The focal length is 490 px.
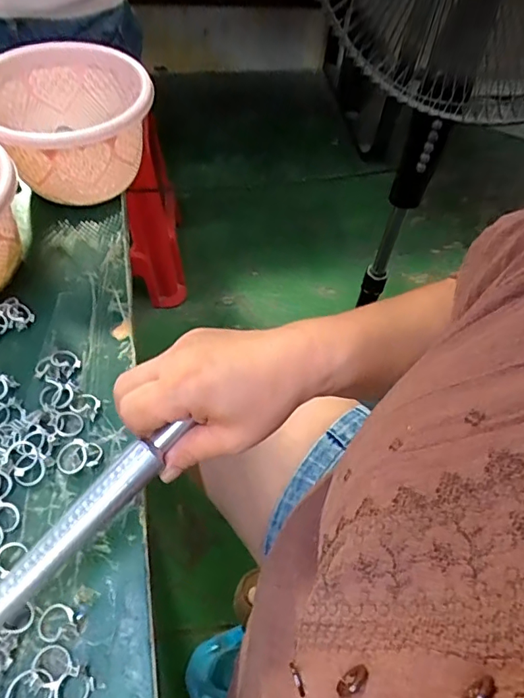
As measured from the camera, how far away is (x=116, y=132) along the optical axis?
1.318ft

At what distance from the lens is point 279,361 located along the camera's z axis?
0.891 ft

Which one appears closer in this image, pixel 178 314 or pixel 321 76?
pixel 178 314

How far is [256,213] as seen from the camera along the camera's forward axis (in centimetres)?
156.3

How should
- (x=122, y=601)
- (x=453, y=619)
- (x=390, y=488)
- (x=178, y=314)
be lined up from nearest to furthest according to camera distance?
1. (x=453, y=619)
2. (x=390, y=488)
3. (x=122, y=601)
4. (x=178, y=314)

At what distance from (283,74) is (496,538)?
193.9 cm

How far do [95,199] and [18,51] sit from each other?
0.135 metres

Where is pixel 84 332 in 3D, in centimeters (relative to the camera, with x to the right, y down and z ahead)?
(-13.8, -1.3, 38.1)

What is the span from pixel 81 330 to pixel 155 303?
94.8 cm

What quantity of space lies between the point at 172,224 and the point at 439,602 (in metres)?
1.158

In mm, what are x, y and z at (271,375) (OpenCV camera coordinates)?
(5, 15, 267)

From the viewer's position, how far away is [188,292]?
1.444m

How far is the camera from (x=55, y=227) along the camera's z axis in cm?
44.7

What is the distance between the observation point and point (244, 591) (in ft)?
2.482

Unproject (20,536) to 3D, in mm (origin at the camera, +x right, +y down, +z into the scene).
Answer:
(-148, 115, 295)

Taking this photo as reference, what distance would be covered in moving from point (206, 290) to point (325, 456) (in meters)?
1.038

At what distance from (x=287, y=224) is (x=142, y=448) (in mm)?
1374

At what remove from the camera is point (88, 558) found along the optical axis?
0.289 metres

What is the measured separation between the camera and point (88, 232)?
0.445m

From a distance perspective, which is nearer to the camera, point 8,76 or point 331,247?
point 8,76

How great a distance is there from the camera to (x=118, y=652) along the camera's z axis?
10.32 inches

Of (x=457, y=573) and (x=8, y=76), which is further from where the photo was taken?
(x=8, y=76)

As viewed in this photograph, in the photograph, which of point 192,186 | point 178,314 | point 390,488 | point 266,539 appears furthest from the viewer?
point 192,186
